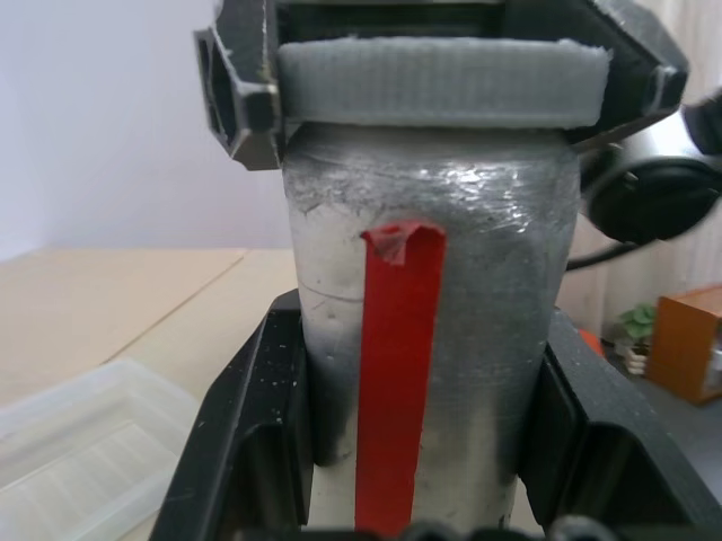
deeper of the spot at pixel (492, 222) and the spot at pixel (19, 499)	The spot at pixel (19, 499).
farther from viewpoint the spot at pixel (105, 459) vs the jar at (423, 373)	The spot at pixel (105, 459).
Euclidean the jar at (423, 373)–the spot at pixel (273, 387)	0.021 metres.
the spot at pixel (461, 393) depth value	0.062 metres.
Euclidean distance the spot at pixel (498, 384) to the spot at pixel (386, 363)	0.017 metres.
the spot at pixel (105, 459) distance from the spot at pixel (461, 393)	0.255 metres.
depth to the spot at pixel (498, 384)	0.063 metres.
